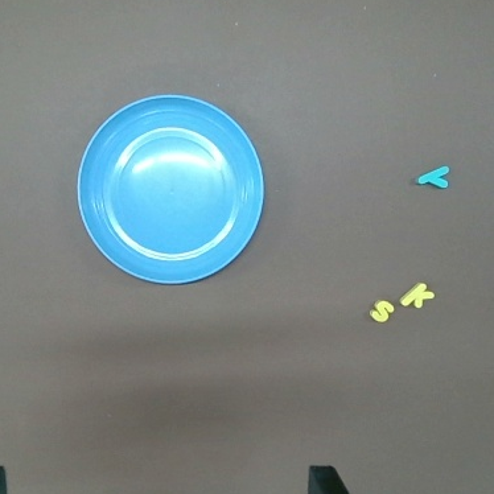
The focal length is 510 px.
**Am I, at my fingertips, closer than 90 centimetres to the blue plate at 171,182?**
Yes

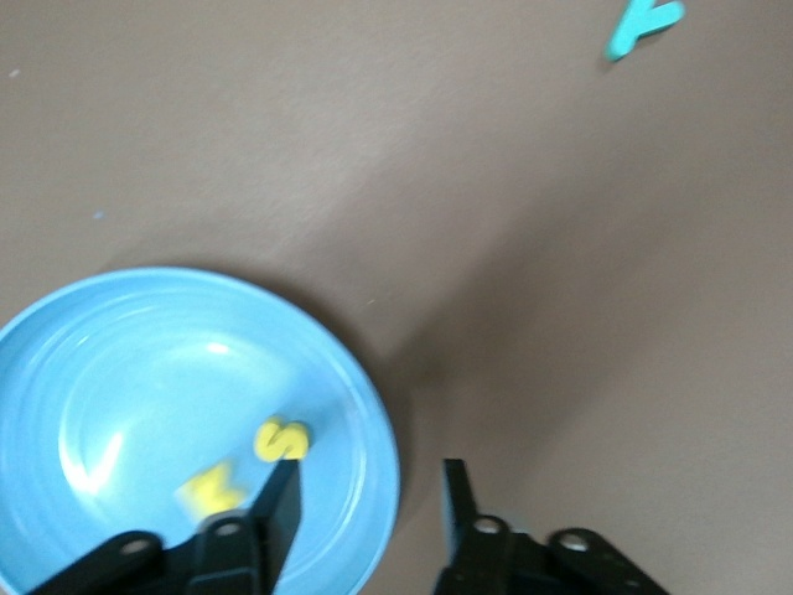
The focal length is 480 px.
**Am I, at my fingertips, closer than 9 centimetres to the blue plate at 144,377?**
No

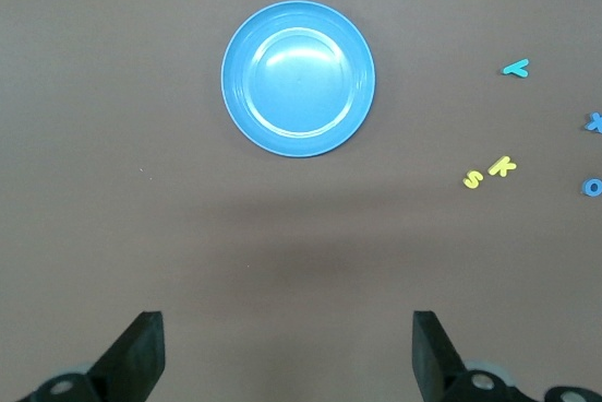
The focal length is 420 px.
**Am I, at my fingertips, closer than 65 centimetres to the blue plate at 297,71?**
Yes

